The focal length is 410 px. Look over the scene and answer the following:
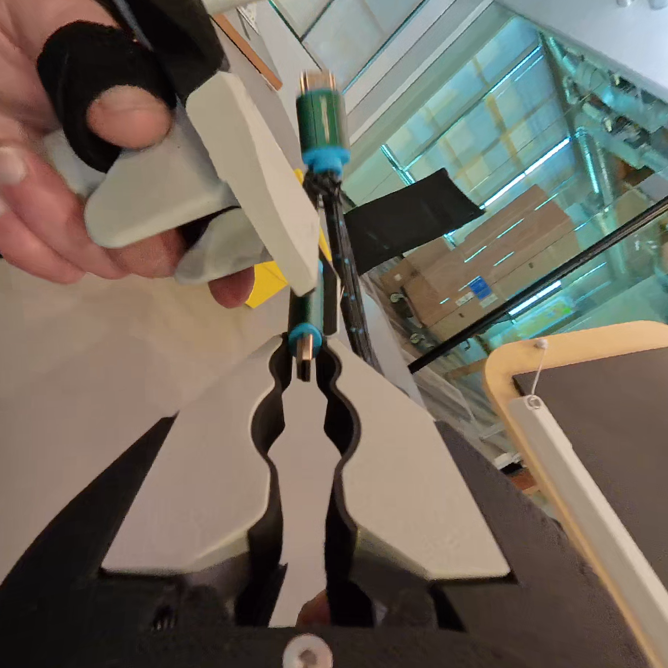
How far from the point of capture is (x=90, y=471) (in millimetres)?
198

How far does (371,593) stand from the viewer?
6.9 cm

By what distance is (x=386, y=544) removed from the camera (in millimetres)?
64

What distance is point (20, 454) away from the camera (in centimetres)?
17.7

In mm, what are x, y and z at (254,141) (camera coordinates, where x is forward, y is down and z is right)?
(107, -47, -20)

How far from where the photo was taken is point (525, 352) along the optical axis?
15.80 inches

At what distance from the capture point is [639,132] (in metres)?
4.750

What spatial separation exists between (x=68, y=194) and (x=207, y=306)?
240mm

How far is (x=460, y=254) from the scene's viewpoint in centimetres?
416.5

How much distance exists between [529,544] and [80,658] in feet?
0.226

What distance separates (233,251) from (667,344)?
17.82 inches

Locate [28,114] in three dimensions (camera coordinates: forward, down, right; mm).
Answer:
(154, -80, -114)

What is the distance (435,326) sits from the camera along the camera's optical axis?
412.8 cm

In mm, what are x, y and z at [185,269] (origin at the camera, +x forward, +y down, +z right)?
(168, -26, -61)

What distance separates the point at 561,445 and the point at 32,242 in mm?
346

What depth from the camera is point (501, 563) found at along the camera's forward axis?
6.3 centimetres

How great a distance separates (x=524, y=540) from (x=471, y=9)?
5.864 m

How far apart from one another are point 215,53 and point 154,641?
4.90 inches
